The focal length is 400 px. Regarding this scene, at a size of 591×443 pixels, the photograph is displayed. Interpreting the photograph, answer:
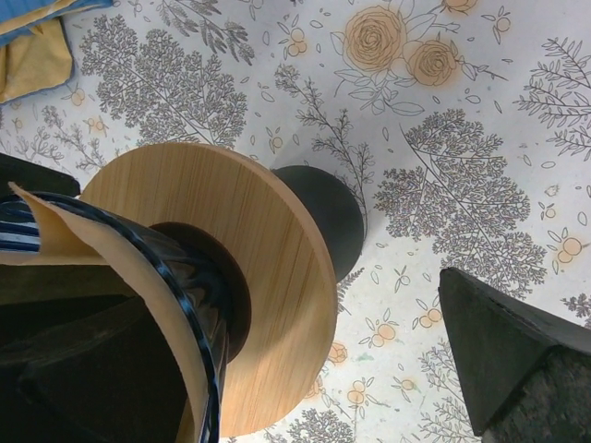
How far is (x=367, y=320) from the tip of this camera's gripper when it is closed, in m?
0.152

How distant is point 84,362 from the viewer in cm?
7.6

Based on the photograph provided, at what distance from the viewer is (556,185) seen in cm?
22.8

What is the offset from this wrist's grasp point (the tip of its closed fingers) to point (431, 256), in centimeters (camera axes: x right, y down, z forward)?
(8.0, 0.3, 11.3)

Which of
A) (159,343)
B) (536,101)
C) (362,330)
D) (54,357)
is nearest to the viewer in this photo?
(54,357)

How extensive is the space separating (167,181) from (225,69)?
0.552ft

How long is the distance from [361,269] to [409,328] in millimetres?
54

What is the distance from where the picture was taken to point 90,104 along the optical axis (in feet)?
1.109

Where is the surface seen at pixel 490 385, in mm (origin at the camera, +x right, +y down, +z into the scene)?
(51, 42, 98)

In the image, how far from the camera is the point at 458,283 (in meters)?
0.124

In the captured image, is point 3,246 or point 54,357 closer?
point 54,357

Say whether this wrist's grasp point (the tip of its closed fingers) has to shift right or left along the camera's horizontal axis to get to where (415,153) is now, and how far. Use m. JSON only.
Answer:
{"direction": "right", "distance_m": 0.067}

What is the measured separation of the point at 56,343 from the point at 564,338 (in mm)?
99

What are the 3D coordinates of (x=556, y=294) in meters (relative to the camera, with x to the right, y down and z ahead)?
(0.165, 0.046, 0.238)

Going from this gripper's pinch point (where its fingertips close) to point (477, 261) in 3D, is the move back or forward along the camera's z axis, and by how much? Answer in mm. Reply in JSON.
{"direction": "forward", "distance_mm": 103}

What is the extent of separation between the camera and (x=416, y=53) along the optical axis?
9.59 inches

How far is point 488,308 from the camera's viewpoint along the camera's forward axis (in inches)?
3.89

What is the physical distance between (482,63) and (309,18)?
0.374 ft

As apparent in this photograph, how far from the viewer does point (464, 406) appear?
27.2cm

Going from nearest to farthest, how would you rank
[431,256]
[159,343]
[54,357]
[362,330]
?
[54,357], [159,343], [431,256], [362,330]

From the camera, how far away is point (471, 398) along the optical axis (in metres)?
0.113

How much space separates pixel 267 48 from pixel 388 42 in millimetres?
83

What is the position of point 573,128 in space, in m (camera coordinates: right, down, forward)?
(0.162, -0.054, 0.219)

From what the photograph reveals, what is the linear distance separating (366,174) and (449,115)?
2.53 inches

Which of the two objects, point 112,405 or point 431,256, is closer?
point 112,405

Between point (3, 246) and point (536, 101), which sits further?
point (536, 101)

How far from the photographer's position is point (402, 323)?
0.909ft
